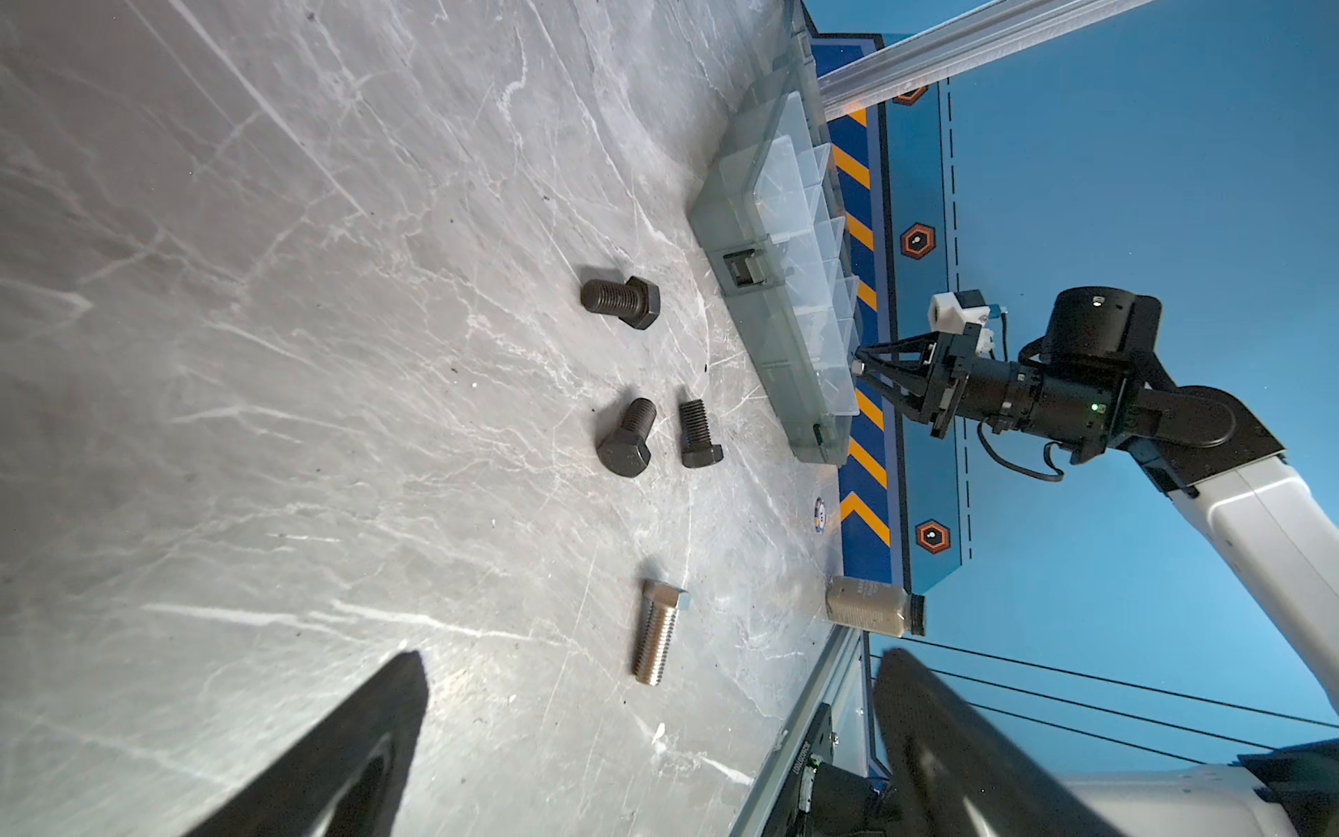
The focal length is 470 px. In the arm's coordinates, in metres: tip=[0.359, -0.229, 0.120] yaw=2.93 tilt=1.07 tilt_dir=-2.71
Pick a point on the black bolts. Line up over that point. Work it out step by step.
Black bolts: pixel (621, 304)
Going straight down, the gripper lands at: (378, 596)
Offset right in the image ≈ 0.104 m
Offset up in the image ≈ 0.113 m
Image right, in the arm's axes = (cos(yaw), sin(yaw)) = (cos(2.93), sin(2.93)) = (-0.978, 0.210)
Image up, in the arm's axes = (-sin(yaw), cos(yaw)) = (-0.210, -0.978)
Move = offset right × image right + offset up × image up = 0.104 × (-0.978, 0.210) + 0.113 × (-0.210, -0.978) = (-0.125, -0.089) m
New position = tip + move = (0.359, -0.229) + (-0.125, -0.089) = (0.234, -0.318) m
Distance to move = √((-0.125)² + (-0.089)²) = 0.153 m
Lined up before the move (within 0.02 m)? 0.153 ≥ 0.02, so no
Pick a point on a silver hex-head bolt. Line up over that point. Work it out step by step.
Silver hex-head bolt: pixel (657, 630)
Going straight down, the gripper lands at: (378, 596)
Offset right in the image ≈ 0.145 m
Offset up in the image ≈ -0.049 m
Image right, in the arm's axes = (cos(yaw), sin(yaw)) = (cos(2.93), sin(2.93)) = (-0.978, 0.210)
Image up, in the arm's axes = (-sin(yaw), cos(yaw)) = (-0.210, -0.978)
Move = offset right × image right + offset up × image up = 0.145 × (-0.978, 0.210) + (-0.049) × (-0.210, -0.978) = (-0.132, 0.078) m
New position = tip + move = (0.359, -0.229) + (-0.132, 0.078) = (0.227, -0.151) m
Distance to move = √((-0.132)² + 0.078²) = 0.153 m
Lined up before the move (within 0.02 m)? 0.153 ≥ 0.02, so no
